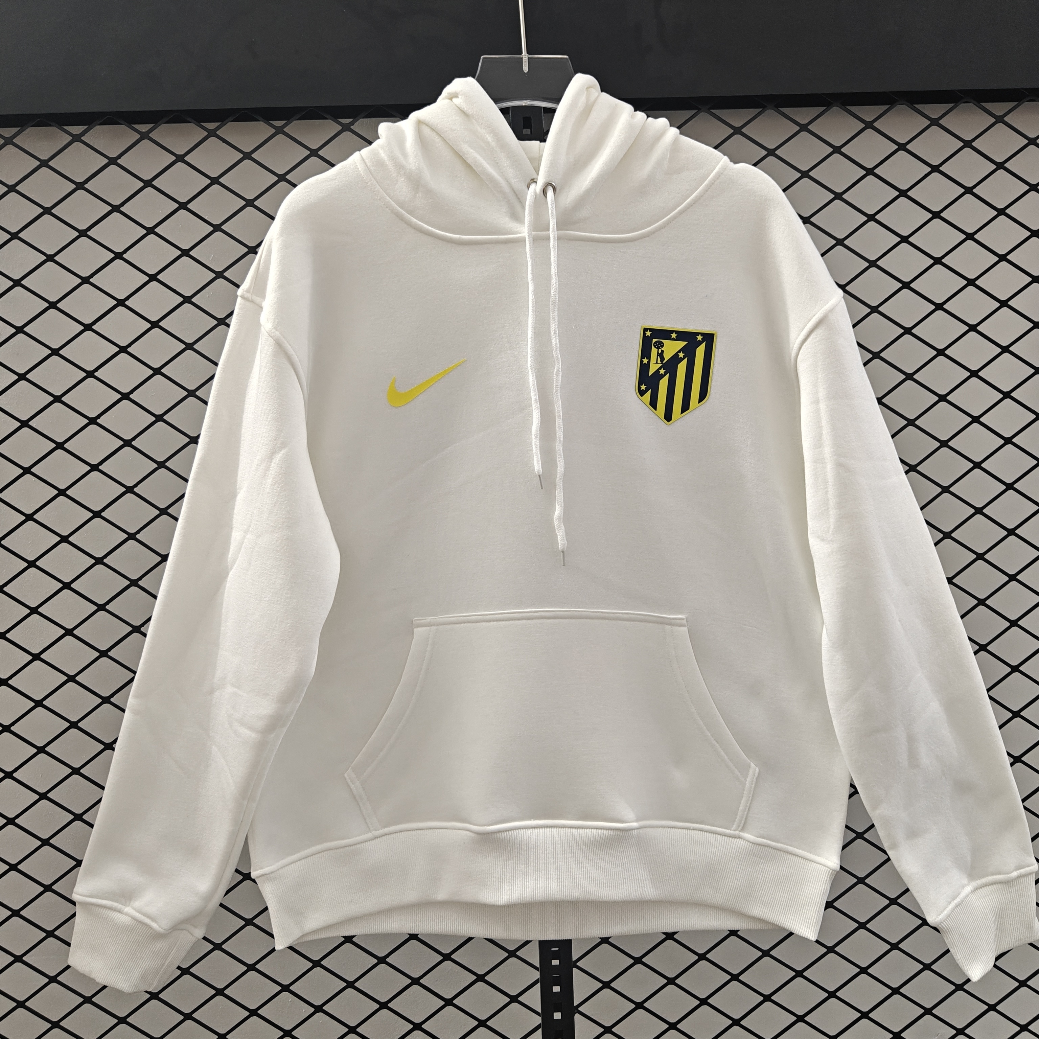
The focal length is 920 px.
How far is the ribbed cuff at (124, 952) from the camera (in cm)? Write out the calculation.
Edge pixels: (76, 903), (196, 939)
Actual span ≈ 10.8 cm
Apparent span = √((196 - 76)² + (939 - 903)²) = 125 px
Distance = focal length × actual span / apparent span = 920 × 10.8 / 125 = 79.5 cm
